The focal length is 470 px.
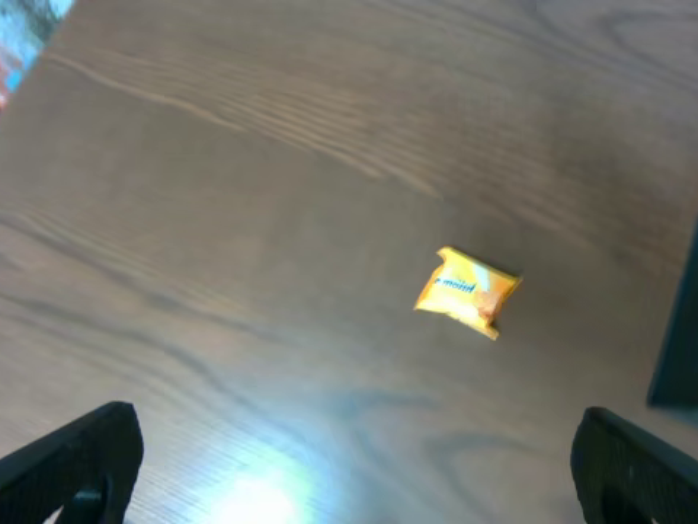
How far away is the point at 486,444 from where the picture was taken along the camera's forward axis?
1.289 feet

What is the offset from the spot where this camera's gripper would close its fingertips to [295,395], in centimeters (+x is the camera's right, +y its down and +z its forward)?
(-4.7, 8.5, 32.7)

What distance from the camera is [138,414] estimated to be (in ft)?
1.420

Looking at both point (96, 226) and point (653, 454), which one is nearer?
point (653, 454)

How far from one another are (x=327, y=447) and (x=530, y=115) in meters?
0.372

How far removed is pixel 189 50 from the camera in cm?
54.2

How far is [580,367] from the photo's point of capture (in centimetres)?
40.1

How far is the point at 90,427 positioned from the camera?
0.264 ft

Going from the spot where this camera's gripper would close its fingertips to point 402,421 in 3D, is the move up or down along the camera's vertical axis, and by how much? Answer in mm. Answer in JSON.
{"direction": "down", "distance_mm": 103}

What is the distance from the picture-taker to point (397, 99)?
19.42 inches

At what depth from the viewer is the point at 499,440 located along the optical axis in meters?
0.393

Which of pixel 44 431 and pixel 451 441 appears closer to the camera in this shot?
pixel 451 441

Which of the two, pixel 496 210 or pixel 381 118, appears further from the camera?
pixel 381 118

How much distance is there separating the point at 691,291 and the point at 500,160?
199 millimetres

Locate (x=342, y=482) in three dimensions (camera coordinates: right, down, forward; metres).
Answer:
(-0.005, 0.186, 0.398)

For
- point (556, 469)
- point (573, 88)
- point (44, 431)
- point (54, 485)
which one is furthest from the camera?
point (573, 88)

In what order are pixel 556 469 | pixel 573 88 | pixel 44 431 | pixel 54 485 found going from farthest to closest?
pixel 573 88
pixel 44 431
pixel 556 469
pixel 54 485

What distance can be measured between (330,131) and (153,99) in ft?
0.683

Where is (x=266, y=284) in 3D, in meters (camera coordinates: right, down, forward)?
(-0.078, 0.021, 0.453)

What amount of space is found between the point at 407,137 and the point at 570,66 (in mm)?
185

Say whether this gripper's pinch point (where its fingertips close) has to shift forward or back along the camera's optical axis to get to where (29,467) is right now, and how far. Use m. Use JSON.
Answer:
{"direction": "back", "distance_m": 0.029}

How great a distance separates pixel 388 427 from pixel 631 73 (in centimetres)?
42.3

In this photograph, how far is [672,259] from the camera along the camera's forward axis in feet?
1.366

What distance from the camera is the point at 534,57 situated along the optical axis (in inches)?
19.26

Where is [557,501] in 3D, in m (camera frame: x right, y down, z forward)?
(0.168, 0.193, 0.375)

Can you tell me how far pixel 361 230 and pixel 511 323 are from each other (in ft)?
0.531

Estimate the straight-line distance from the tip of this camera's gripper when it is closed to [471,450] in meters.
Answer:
0.339
